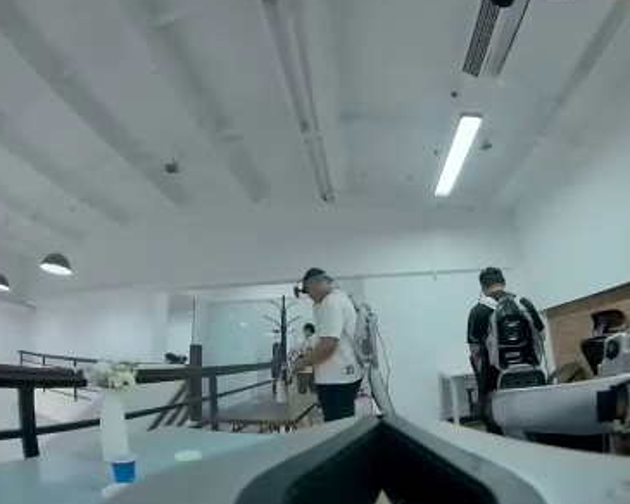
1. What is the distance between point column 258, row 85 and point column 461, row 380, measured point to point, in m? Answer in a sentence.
A string stretched from point column 258, row 85 to point column 461, row 380 would measure 3.99 meters.
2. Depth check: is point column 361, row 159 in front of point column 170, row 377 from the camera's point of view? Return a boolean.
false
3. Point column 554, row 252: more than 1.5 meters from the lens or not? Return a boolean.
true
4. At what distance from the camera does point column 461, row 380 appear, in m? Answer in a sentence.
Point column 461, row 380 sits 2.46 meters from the camera.
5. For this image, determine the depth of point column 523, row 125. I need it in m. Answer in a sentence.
The range from the camera to point column 523, row 125 is 2.21 meters.
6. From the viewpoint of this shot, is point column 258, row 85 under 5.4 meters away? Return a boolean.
true
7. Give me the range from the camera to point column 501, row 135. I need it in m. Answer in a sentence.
Point column 501, row 135 is at a depth of 2.44 meters.
